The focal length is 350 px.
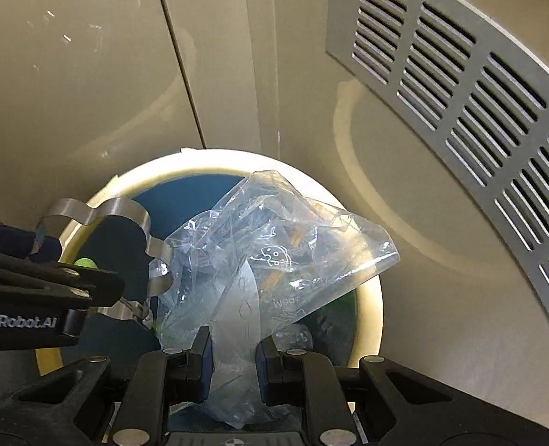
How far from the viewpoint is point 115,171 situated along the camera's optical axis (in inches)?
13.30

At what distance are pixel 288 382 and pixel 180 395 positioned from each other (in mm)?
30

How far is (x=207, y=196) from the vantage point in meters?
0.35

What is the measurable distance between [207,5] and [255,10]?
1.55 inches

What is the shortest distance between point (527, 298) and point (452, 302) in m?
0.07

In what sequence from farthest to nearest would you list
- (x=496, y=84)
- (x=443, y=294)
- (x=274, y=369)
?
(x=443, y=294) > (x=496, y=84) > (x=274, y=369)

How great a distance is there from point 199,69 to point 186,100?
1.39 inches

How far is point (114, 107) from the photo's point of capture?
278mm

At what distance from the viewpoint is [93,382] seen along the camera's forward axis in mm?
67

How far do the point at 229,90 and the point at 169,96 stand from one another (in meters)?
0.06

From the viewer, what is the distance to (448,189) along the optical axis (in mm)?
174

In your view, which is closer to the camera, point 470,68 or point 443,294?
point 470,68

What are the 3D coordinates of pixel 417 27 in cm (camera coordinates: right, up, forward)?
(6.7, 9.0, 13.4)

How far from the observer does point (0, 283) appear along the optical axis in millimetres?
94

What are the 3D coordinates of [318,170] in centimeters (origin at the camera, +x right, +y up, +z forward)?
(4.0, 4.9, 32.1)

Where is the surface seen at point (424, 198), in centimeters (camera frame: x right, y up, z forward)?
(9.0, 1.6, 19.9)

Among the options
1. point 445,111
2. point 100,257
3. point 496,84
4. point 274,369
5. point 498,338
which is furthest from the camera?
point 100,257

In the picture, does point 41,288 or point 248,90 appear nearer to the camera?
point 41,288

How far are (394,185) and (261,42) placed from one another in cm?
17.0

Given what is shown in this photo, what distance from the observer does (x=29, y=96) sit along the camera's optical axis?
0.21 meters

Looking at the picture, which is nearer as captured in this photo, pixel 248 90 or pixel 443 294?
pixel 443 294

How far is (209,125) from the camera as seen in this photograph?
1.195 ft

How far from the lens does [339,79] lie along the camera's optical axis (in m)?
0.21
